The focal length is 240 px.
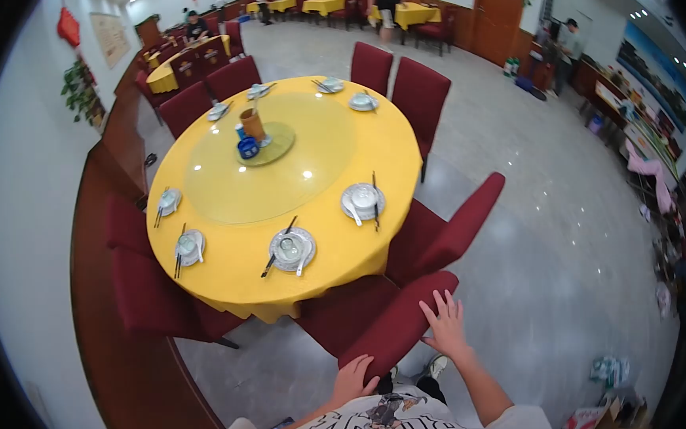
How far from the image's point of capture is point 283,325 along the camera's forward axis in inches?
55.31

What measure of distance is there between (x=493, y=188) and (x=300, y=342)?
1361 mm

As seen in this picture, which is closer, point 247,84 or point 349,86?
point 349,86

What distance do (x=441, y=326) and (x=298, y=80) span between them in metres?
1.747

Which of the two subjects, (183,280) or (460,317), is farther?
(183,280)

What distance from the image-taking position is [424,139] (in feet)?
4.976

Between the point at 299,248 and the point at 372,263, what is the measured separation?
0.883 feet

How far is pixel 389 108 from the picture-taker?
4.227ft

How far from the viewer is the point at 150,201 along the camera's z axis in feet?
3.591

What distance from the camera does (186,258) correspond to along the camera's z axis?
880 millimetres

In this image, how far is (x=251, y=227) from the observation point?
0.950 m

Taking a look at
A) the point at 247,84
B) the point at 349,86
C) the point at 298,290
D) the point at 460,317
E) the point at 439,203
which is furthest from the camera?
the point at 439,203

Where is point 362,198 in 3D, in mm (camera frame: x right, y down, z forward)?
(75, -61, 947)

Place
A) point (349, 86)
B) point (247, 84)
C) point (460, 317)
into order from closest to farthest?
point (460, 317)
point (349, 86)
point (247, 84)

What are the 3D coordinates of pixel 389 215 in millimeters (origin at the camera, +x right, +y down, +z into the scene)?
(177, 4, 927)

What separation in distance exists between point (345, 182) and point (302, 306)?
588mm

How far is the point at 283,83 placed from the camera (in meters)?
1.580

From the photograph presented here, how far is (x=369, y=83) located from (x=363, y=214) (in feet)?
3.814

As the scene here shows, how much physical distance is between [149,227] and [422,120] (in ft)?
5.758

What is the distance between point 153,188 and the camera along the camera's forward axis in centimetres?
117.8

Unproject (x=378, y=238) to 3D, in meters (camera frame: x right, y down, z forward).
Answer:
(0.130, 0.087, 0.888)

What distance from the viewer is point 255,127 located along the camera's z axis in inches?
46.11
